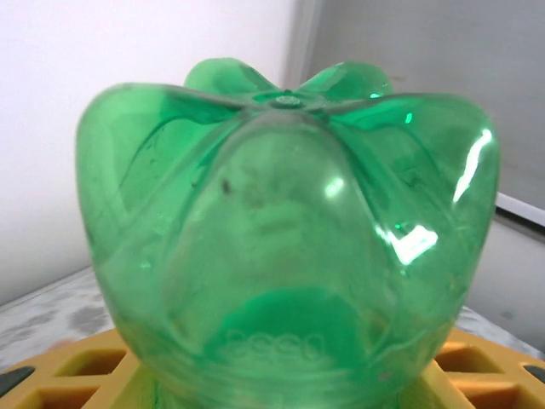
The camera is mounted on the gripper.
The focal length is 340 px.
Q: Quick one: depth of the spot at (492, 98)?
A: Somewhere near 648 mm.
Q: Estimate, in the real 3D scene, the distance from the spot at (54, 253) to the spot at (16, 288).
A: Estimated: 83 mm.
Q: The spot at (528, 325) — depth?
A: The spot at (528, 325) sits about 752 mm away.
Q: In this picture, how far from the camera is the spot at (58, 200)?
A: 577 mm from the camera.
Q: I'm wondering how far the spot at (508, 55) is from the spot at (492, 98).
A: Just about 76 mm.
